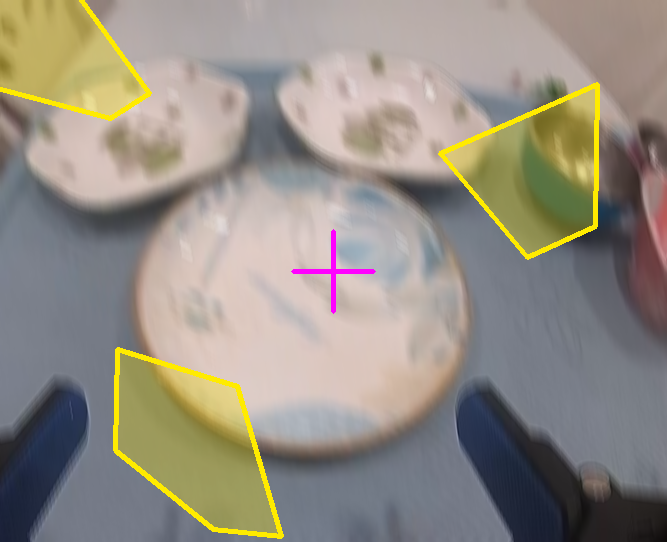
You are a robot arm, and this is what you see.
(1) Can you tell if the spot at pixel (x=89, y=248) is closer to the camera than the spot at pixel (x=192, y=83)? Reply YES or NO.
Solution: YES.
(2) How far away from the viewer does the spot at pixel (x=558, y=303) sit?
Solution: 28.4 cm.
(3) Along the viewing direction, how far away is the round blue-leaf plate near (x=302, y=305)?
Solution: 25.8 cm.
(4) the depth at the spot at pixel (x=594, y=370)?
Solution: 25.7 cm.
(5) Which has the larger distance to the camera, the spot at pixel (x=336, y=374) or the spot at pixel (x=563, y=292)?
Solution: The spot at pixel (x=563, y=292).
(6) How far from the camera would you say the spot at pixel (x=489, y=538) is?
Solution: 19.2 cm.
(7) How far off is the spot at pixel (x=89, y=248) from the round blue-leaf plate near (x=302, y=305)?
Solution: 14.6 cm.
